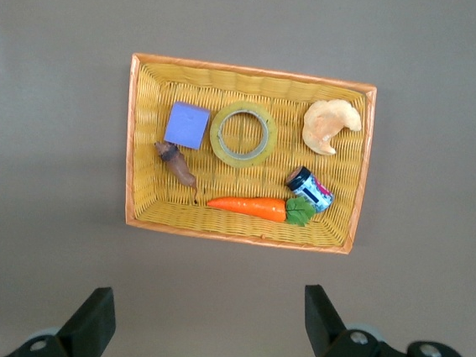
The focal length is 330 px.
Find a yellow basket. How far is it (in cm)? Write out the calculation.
Pixel: (161, 205)
Edges: (127, 139), (367, 170)
Size in the image = √((367 − 127)² + (170 − 139)²) = 242 px
Real size ≈ 39.4 cm
Distance from the camera = focal length × real size / size in the image = 330 × 39.4 / 242 = 53.7 cm
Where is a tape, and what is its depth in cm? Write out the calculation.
Pixel: (240, 160)
Edges: (213, 150), (273, 120)
Size in the image = √((273 − 213)² + (150 − 120)²) = 67 px
Real size ≈ 11.2 cm
Distance from the camera = focal length × real size / size in the image = 330 × 11.2 / 67 = 55.2 cm
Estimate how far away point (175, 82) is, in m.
0.562
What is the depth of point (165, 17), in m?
0.557
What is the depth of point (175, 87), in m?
0.568
